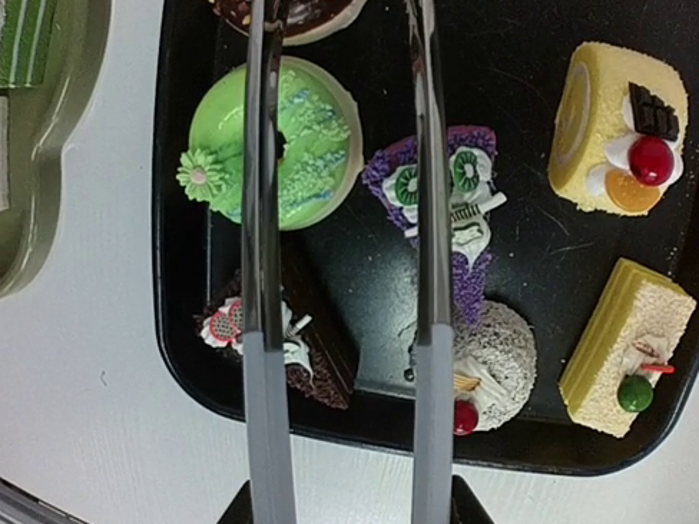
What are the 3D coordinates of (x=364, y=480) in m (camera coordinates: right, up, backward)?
(0.008, -0.117, -0.247)

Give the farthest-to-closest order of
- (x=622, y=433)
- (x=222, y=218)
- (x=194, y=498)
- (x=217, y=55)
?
1. (x=194, y=498)
2. (x=222, y=218)
3. (x=217, y=55)
4. (x=622, y=433)

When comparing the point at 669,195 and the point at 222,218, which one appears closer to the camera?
the point at 669,195

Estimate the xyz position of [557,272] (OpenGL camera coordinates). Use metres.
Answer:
(0.087, -0.005, -0.194)

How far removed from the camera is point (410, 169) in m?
0.16

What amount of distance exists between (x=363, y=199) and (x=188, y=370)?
0.11m

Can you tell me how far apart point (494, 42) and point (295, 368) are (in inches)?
5.99

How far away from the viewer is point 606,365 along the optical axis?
16.8 centimetres

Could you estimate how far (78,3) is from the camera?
186mm

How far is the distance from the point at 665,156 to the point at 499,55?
0.08 m

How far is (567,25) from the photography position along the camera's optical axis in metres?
0.17

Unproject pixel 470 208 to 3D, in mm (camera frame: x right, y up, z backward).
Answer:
(40, 18, -159)

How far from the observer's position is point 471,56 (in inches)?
6.96

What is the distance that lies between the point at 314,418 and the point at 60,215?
173 millimetres

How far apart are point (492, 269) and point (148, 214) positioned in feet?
0.53

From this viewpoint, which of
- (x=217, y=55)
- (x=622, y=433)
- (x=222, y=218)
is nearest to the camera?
(x=622, y=433)

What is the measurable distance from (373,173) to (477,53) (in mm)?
67

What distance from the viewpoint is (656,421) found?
7.26 inches

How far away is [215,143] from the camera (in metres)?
0.17

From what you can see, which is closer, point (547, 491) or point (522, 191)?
point (522, 191)

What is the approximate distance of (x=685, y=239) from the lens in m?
0.18

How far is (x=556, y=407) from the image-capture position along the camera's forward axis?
0.21m

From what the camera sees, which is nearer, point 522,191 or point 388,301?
point 522,191
